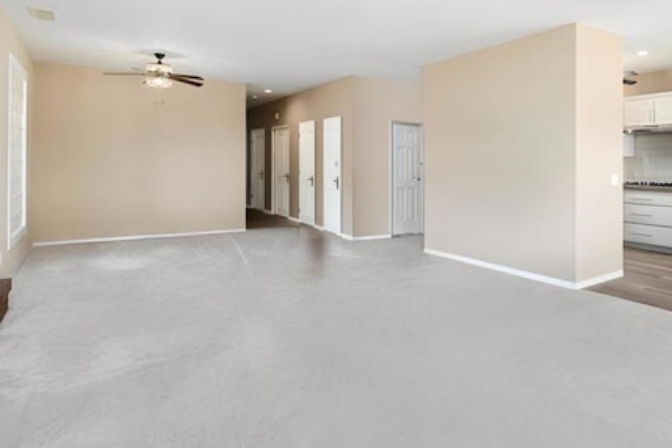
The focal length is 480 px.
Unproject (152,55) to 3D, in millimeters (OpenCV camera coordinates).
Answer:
(-2361, -2208, 6568)

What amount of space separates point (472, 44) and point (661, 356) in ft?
12.8

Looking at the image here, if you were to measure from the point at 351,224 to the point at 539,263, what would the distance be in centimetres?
345

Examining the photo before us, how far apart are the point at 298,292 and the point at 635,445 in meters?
3.20

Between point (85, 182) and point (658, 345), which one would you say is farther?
point (85, 182)

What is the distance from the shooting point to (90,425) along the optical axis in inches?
95.0

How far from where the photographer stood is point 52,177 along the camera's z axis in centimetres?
755

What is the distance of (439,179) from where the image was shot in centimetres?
639

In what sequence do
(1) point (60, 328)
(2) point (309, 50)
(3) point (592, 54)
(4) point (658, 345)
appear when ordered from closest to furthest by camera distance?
(4) point (658, 345) < (1) point (60, 328) < (3) point (592, 54) < (2) point (309, 50)

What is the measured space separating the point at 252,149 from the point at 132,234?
5293 mm

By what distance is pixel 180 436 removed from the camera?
2.28 m

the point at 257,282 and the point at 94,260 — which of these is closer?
the point at 257,282

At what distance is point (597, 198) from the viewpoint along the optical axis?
4778mm

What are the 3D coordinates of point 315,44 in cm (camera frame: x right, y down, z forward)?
(-22, -215, 579)

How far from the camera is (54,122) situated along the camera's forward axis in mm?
7510

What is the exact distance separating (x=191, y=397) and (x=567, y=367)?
2.15m

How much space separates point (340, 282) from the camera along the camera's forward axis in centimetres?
506

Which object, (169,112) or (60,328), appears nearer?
(60,328)

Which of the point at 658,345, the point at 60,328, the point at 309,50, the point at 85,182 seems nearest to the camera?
the point at 658,345

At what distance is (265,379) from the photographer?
2.83m

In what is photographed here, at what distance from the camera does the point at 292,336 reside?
139 inches

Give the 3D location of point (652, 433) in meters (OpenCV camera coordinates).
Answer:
(1.44, 0.95, 2.08)

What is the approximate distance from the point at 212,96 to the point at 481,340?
673 centimetres
